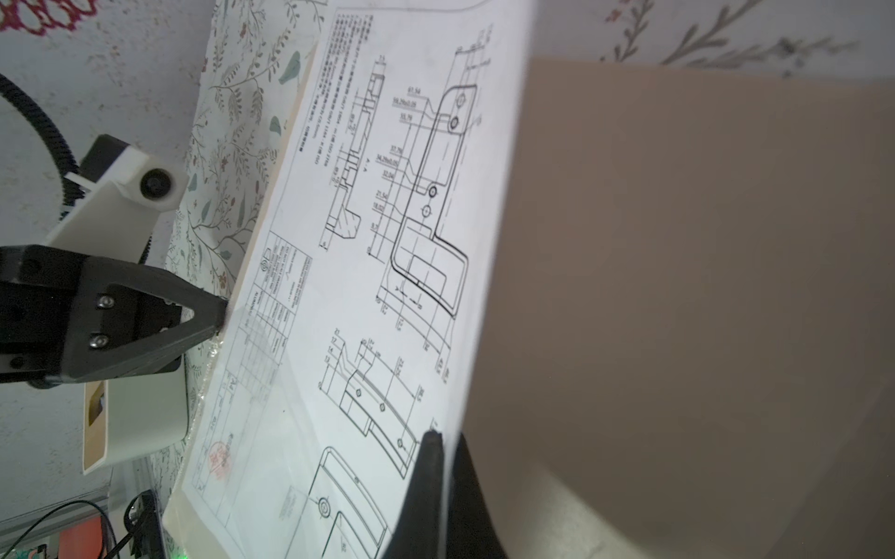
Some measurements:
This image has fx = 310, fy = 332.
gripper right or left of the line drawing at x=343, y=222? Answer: right
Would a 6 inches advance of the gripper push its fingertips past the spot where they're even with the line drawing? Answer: Yes.
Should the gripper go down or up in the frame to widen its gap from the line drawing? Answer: down
